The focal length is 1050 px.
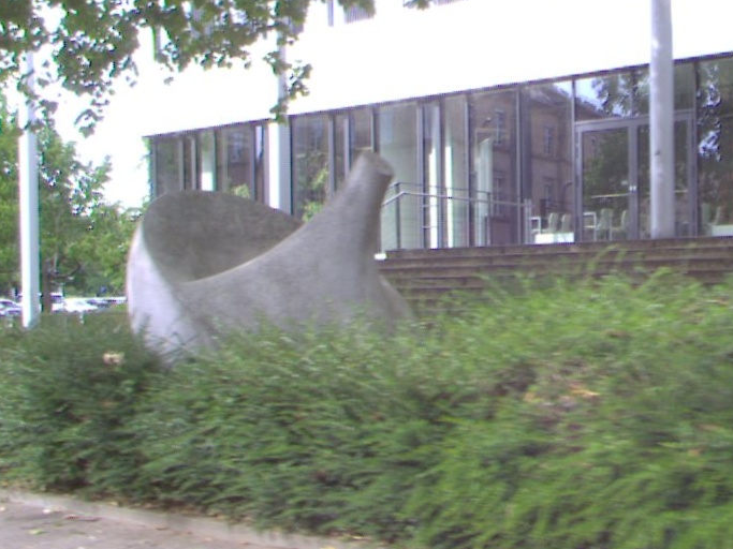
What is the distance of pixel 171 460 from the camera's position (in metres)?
6.55

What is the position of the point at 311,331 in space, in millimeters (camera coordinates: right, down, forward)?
(-333, 364, 6999)

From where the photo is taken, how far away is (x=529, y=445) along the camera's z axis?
4.99m

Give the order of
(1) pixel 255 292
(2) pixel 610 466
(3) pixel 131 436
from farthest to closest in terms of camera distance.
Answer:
(1) pixel 255 292
(3) pixel 131 436
(2) pixel 610 466

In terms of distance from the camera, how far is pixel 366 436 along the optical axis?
561cm

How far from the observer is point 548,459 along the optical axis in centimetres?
499

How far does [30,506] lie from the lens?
757cm

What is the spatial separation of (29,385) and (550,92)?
59.5 ft

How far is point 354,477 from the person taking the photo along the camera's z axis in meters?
5.68

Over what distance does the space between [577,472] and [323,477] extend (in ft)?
5.70

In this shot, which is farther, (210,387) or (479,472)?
(210,387)

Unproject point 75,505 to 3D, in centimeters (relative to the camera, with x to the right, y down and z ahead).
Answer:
(-189, 148, 737)

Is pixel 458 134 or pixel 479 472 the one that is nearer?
pixel 479 472

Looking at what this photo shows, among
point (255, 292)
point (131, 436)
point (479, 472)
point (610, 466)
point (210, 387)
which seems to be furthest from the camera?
point (255, 292)

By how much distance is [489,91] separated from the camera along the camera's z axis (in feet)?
69.3

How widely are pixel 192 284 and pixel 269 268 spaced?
57cm

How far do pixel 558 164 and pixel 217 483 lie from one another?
23654 millimetres

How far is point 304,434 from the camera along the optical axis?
6.09 metres

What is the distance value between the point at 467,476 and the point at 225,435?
1756 mm

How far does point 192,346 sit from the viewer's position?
7.59 meters

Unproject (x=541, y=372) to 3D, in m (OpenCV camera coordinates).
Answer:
(0.93, 0.50, 5.46)

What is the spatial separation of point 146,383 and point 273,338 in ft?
3.95

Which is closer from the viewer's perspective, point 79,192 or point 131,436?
point 131,436
